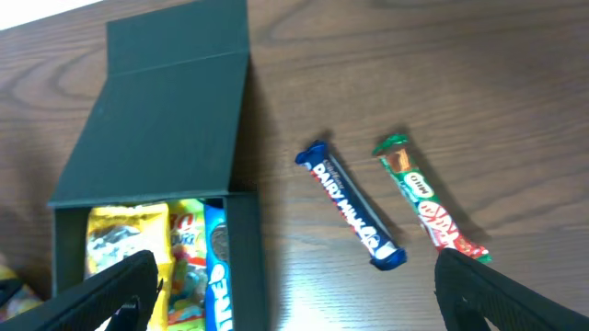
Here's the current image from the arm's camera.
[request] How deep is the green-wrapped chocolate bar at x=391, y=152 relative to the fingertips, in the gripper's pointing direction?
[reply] Still 19.3 centimetres.
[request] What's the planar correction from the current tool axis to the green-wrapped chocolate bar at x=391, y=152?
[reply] Go 9.4 centimetres right and 3.7 centimetres down.
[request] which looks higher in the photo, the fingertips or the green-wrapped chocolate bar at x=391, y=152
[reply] The green-wrapped chocolate bar at x=391, y=152 is higher in the photo.
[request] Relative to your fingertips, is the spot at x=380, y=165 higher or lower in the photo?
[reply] The spot at x=380, y=165 is higher in the photo.
